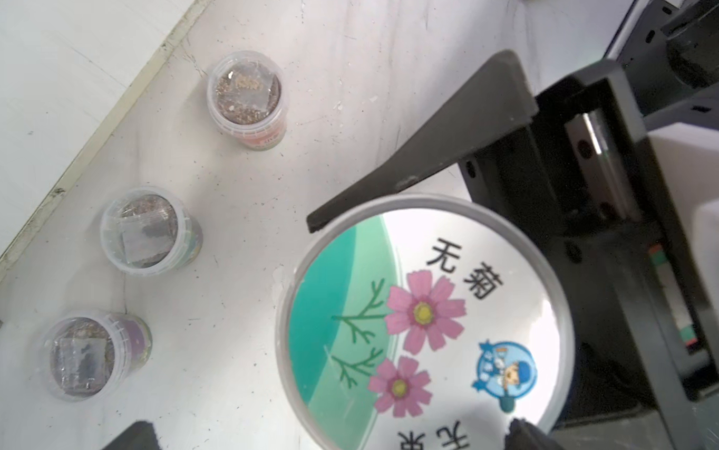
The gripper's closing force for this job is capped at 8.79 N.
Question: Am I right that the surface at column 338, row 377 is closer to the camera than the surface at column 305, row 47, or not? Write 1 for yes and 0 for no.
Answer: 1

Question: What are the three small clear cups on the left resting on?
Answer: A pale, marbled surface

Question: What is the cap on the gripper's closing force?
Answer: The gripper's closing force is capped at 8.79 N.

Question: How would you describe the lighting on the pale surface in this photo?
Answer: Bright and fairly even

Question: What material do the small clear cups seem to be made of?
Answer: Plastic

